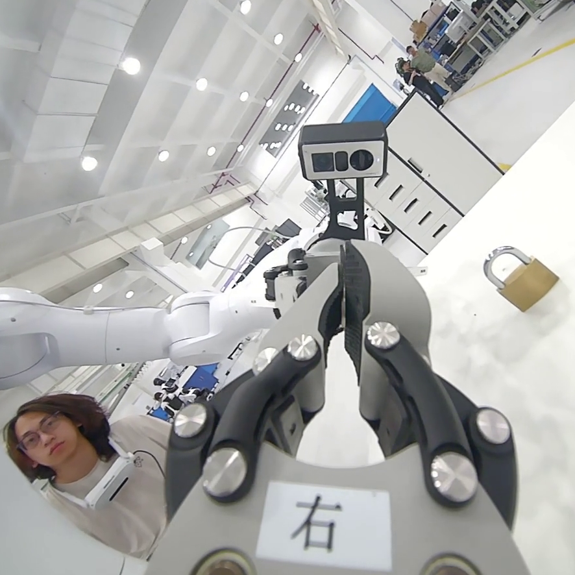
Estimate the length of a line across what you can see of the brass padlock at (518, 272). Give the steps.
Real span: about 4.1 cm
Opposite edges: (501, 295), (531, 257)
Apparent span = sqrt((531 - 501)^2 + (295 - 257)^2) = 48 px
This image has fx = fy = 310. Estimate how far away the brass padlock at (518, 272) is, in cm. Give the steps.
Distance from the camera = focal length * real span / apparent span = 310 * 4.1 / 48 = 26.5 cm
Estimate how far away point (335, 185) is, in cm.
28.5
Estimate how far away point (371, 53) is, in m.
5.751
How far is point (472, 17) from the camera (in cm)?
460.2
